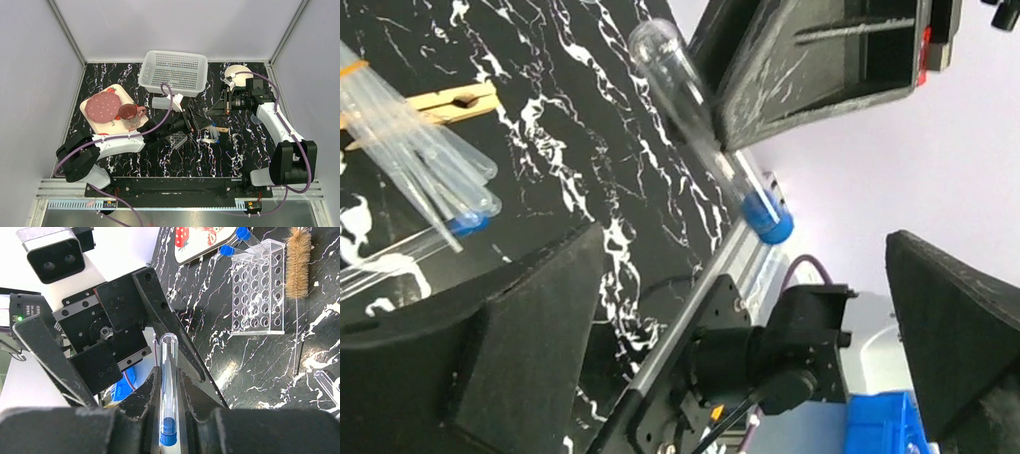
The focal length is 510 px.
**Approach-axis distance from fingertips to the pipettes at pixel (410,166), please. Use a full sentence.**
Ignoring sideways offset, the pipettes at pixel (410,166) are ahead of the fingertips along the gripper's axis by 3.1 inches.

**Which way should the end effector shift to line up with the pipettes at pixel (410,166), left or right? Use a full sentence.**
Relative to my fingers, the pipettes at pixel (410,166) are on my left.

